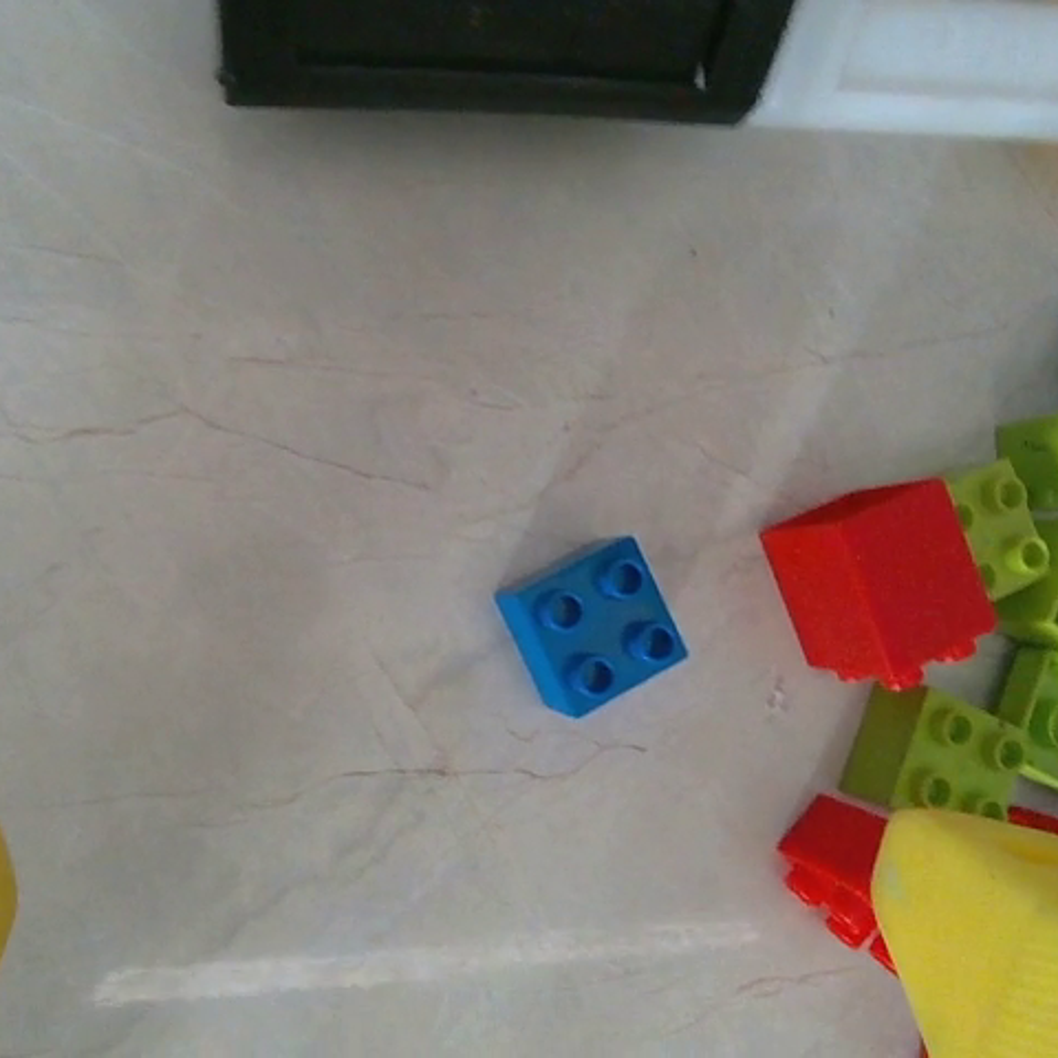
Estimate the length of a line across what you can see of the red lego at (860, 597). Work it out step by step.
Actual span ≈ 4.4 cm
Edge pixels: (792, 624), (970, 555)
Span in pixels = √((970 − 792)² + (624 − 555)²) = 191 px
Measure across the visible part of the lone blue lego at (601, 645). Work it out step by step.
Actual span ≈ 3.2 cm
Edge pixels: (560, 562), (625, 692)
Span in pixels = √((625 − 560)² + (692 − 562)²) = 145 px
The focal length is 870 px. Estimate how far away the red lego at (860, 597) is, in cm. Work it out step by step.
Distance = focal length × actual span ÷ span in pixels = 870 × 4.4 ÷ 191 = 20.0 cm
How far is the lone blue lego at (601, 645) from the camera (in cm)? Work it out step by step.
Distance = focal length × actual span ÷ span in pixels = 870 × 3.2 ÷ 145 = 19.2 cm
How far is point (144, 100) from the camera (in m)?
0.199
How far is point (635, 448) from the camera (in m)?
0.219
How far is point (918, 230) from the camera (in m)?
0.240
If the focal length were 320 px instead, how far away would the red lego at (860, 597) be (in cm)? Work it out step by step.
Distance = focal length × actual span ÷ span in pixels = 320 × 4.4 ÷ 191 = 7.4 cm
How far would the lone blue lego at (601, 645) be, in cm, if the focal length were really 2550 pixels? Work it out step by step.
Distance = focal length × actual span ÷ span in pixels = 2550 × 3.2 ÷ 145 = 56.3 cm
